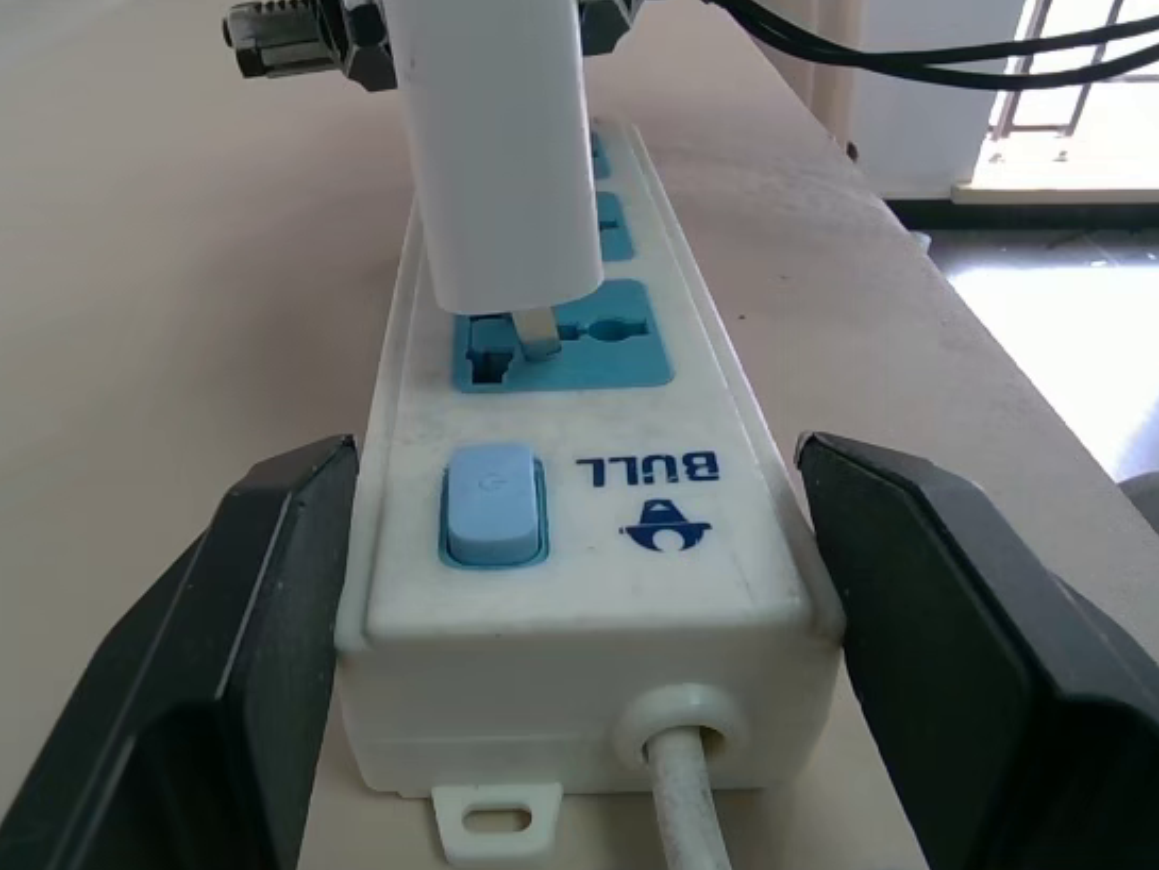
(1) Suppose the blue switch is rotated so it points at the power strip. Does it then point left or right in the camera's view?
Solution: right
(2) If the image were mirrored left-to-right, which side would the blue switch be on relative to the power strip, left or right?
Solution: right
